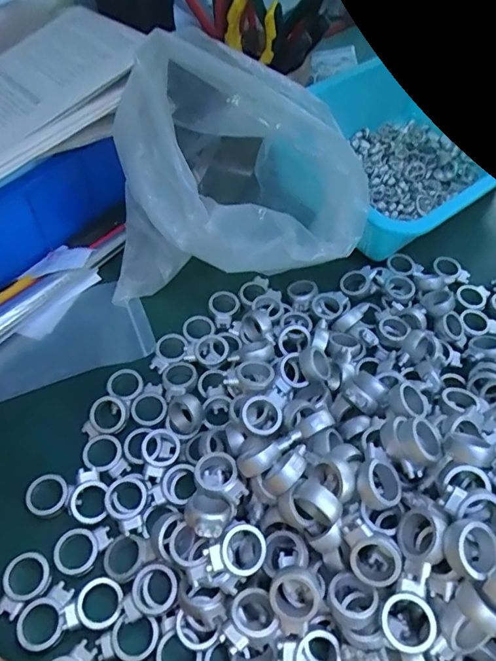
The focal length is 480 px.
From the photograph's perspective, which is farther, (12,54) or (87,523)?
(12,54)

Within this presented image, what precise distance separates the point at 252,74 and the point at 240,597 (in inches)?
12.04

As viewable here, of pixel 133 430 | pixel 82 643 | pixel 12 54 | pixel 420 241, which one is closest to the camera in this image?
pixel 82 643

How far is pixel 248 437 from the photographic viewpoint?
30.6 centimetres

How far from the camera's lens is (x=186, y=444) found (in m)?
0.328

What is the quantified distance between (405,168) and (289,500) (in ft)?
1.221

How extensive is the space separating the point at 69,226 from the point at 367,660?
1.247 feet

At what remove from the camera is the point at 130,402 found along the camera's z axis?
1.122 ft

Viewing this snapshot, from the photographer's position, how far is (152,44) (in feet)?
0.892

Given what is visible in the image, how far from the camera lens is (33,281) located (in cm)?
39.6

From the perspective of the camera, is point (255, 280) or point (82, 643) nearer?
point (82, 643)

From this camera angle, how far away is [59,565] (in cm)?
28.5

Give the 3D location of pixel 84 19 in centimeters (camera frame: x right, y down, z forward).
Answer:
(-12.2, -23.2, 35.6)

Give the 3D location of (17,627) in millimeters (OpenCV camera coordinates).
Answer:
(-130, 167, 269)

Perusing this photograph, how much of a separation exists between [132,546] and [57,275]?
0.714ft

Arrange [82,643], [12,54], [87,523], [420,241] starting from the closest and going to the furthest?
[82,643]
[87,523]
[12,54]
[420,241]

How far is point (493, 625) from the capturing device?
221 millimetres

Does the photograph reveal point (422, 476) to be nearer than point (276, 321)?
Yes

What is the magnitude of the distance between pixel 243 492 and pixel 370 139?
15.79 inches

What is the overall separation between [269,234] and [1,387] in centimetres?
22.6

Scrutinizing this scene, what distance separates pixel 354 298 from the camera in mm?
401

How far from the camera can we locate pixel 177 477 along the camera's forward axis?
315 mm

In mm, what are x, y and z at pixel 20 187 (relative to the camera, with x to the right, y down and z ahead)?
(-170, -107, 356)
